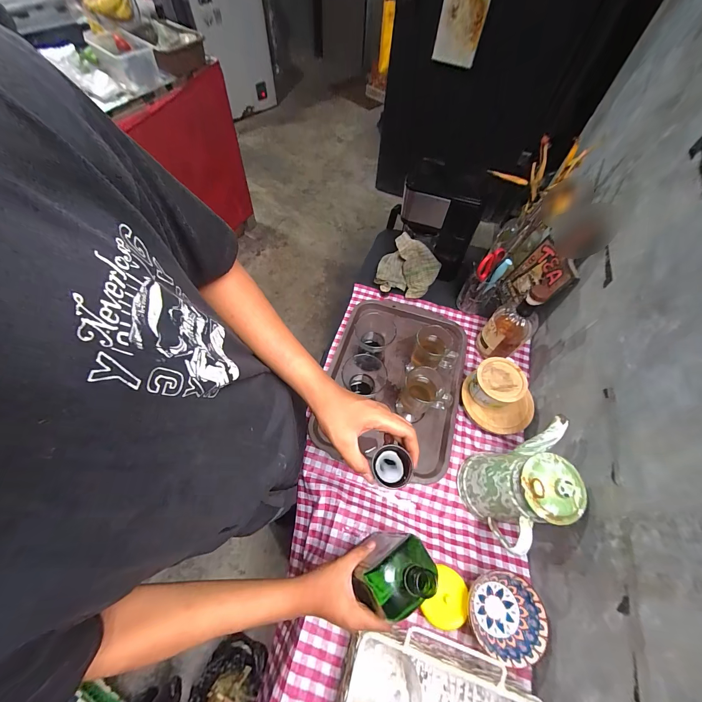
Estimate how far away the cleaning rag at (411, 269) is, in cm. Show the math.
Opposite edges: (418, 240), (382, 292)
Actual size ~ 17.6 cm
Size in the image = sqrt((418 - 382)**2 + (292 - 240)**2) = 63 px
Focal length ~ 310 px
Distance from the camera = focal length * actual size / size in the image = 310 * 17.6 / 63 = 86.6 cm
